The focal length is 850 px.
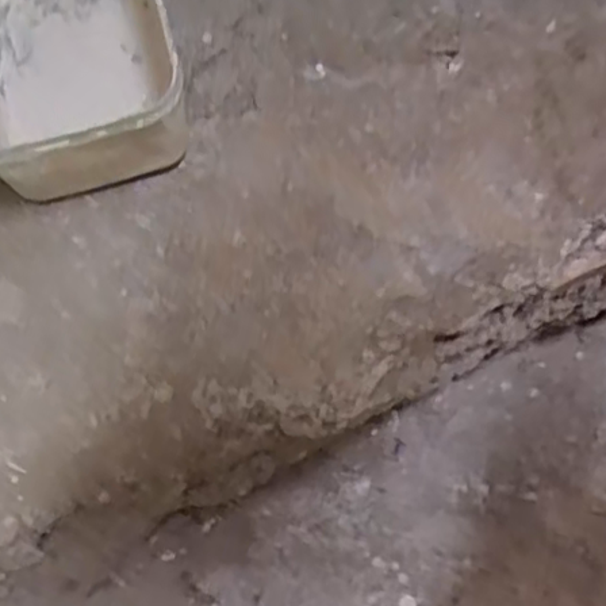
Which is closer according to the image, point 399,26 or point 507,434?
point 399,26

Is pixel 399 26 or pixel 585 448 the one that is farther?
pixel 585 448

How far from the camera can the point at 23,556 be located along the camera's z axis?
50.4 centimetres

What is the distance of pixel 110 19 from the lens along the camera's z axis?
60.8cm

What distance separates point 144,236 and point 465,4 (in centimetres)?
28.7

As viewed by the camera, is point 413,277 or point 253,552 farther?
point 253,552

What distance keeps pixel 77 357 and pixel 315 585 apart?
0.28m

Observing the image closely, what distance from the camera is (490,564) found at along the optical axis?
26.45 inches

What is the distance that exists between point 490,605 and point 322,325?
11.29 inches

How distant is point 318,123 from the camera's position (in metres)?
0.58

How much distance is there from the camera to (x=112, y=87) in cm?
59.1

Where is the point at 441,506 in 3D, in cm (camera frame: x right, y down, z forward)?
(11.0, 16.1, 68.9)

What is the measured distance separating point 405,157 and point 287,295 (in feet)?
0.40

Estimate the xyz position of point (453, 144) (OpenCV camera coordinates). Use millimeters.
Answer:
(101, -106, 559)

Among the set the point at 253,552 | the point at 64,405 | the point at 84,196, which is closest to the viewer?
the point at 64,405

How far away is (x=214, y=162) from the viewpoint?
0.57 m

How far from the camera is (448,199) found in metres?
0.55

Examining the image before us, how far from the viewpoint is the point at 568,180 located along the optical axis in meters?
0.54

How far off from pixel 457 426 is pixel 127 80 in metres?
0.37

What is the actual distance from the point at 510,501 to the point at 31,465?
14.78 inches

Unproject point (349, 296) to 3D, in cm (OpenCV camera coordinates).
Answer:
(2.9, -0.4, 53.5)

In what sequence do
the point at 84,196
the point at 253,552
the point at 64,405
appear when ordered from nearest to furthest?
the point at 64,405, the point at 84,196, the point at 253,552

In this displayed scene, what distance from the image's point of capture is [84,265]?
550 mm
